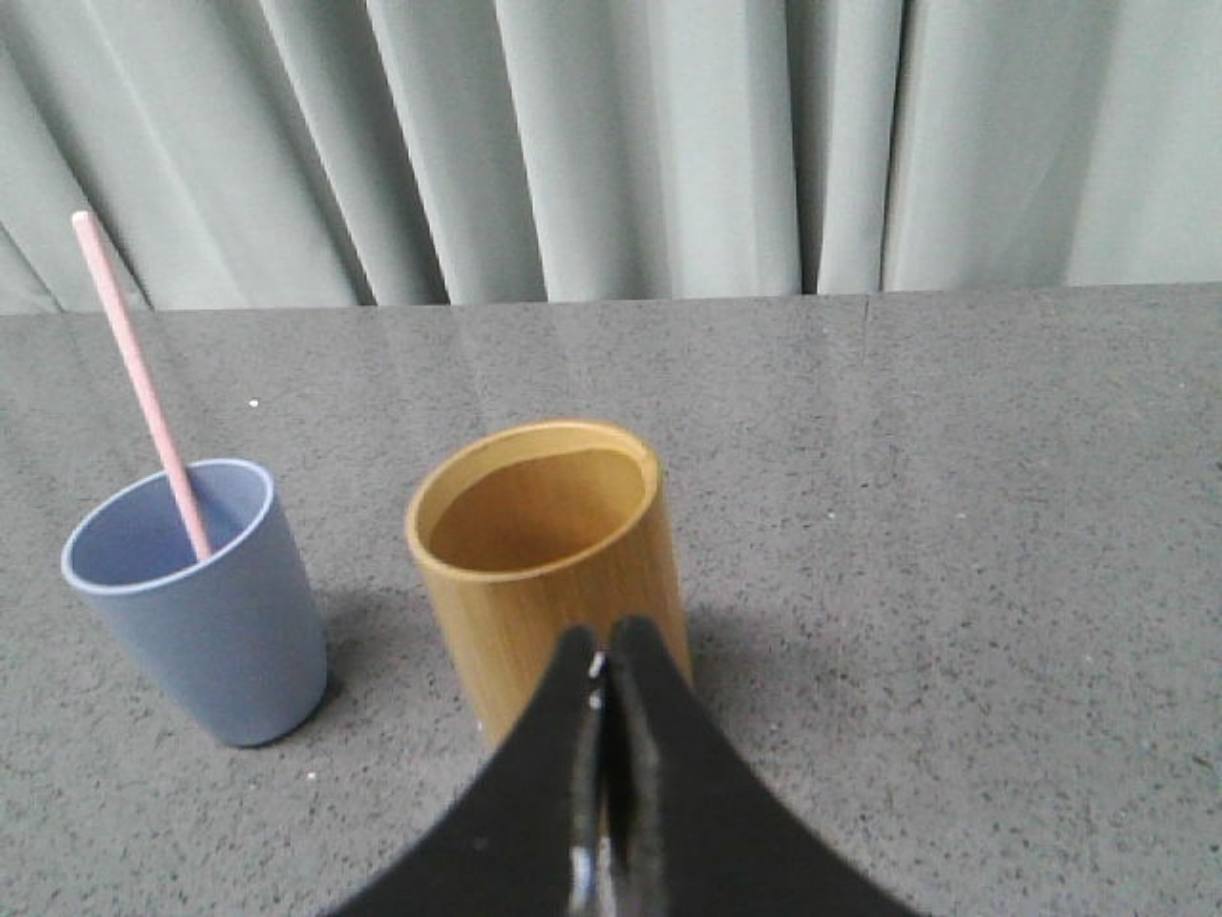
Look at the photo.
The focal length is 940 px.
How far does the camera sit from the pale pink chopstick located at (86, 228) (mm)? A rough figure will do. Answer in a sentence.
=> The estimated depth of the pale pink chopstick located at (86, 228) from the camera is 363 millimeters.
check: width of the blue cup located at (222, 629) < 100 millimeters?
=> yes
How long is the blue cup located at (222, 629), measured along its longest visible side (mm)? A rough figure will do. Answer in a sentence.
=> The overall length of the blue cup located at (222, 629) works out to 117 millimeters.
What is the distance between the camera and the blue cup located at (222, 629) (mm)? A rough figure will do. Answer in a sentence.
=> The blue cup located at (222, 629) sits 347 millimeters from the camera.
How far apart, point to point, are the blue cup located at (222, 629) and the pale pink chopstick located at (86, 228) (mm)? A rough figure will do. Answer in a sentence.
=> A string stretched from the blue cup located at (222, 629) to the pale pink chopstick located at (86, 228) would measure 162 millimeters.
